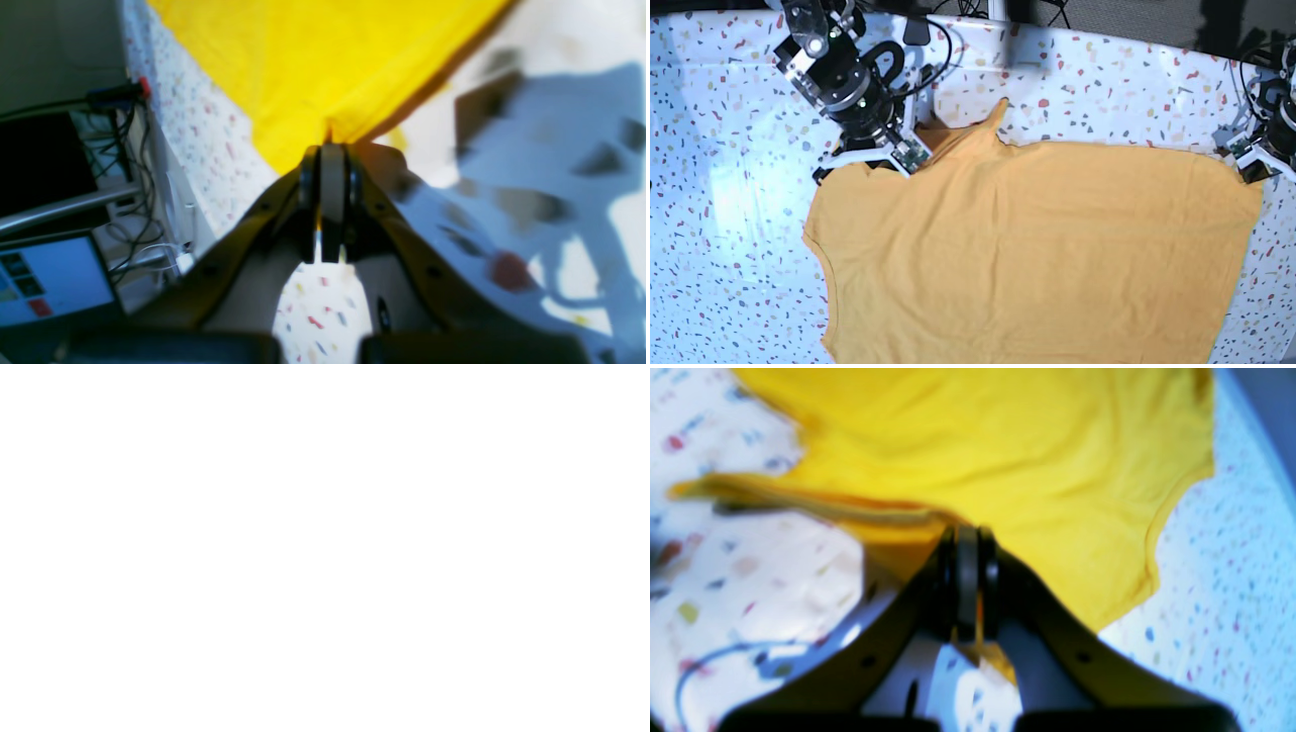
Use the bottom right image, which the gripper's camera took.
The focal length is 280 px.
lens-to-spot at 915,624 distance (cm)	6.8
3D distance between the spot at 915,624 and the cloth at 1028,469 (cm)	22.5
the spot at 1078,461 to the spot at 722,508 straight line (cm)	29.5
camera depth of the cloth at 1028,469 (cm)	26.1
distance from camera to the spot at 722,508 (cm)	16.2
